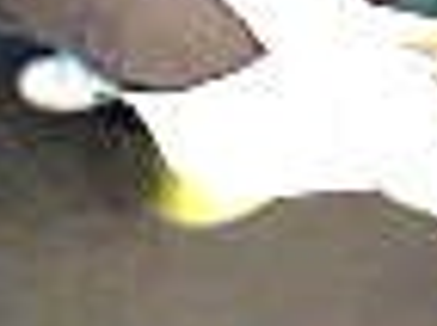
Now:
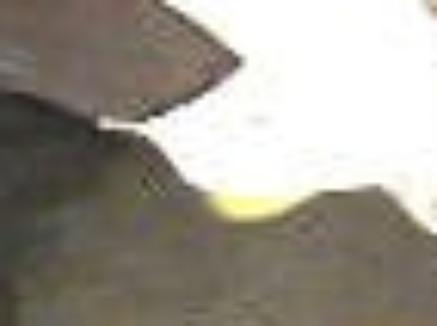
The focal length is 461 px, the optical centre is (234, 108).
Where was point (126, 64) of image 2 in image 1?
[176, 45]
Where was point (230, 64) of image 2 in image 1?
[256, 53]
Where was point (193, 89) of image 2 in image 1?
[222, 69]
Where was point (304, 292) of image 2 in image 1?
out of view
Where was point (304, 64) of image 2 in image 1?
[315, 58]
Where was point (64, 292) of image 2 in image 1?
out of view
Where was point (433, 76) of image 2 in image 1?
[396, 76]
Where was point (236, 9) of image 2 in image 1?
[274, 14]
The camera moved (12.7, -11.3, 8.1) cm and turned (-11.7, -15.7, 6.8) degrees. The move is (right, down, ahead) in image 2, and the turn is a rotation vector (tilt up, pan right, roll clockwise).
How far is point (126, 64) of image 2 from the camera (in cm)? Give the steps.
Same point in image 1: (176, 45)
Lens distortion: small
Without the rotation = (176, 45) rotated by (11.7, 15.7, -6.8) degrees = (290, -55)
Parallax in x = 290 - 126 = 164 px
Pixels from centre = 290 - 234 = 56 px
Depth = (focal length * move right - pixels from centre * move ahead) / parallax = (461 * 12.7 - 56 * 8.1) / 164 = (5854.7 - 453.6) / 164 = 5401.1 / 164 = 32.9 cm
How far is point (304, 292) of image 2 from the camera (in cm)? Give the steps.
Same point in image 1: out of view, so can't triangulate
Depth by eye ≈ 123.1 cm
